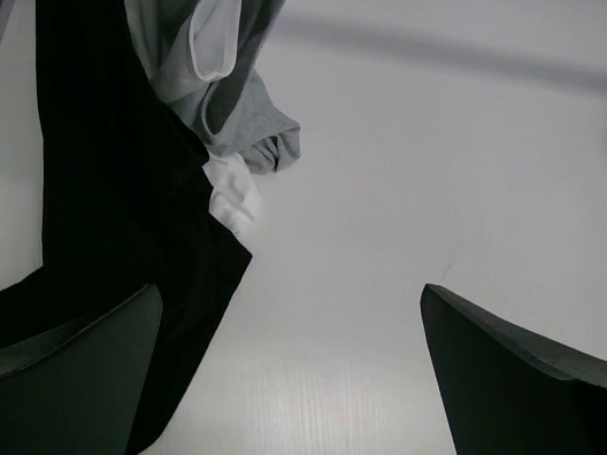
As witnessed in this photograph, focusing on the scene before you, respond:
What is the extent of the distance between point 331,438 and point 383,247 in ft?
0.603

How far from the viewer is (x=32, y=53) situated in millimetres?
441

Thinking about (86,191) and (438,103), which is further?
(438,103)

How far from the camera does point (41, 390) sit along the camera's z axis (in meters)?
0.080

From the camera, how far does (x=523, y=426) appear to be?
8.4 centimetres

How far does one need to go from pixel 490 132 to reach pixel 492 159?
0.125 feet

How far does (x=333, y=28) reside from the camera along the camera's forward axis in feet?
1.822

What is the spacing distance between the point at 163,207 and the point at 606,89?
0.628 metres

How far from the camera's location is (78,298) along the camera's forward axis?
32.9 cm

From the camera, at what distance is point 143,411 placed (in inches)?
13.08

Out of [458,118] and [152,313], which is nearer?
[152,313]

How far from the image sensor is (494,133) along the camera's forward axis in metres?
0.548

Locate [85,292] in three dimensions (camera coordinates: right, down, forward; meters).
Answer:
(-0.164, 0.049, 0.332)

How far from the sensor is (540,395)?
78mm

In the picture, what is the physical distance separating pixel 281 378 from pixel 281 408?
2.4cm

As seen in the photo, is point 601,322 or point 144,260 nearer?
point 144,260

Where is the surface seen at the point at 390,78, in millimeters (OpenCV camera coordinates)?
(103, -177, 544)
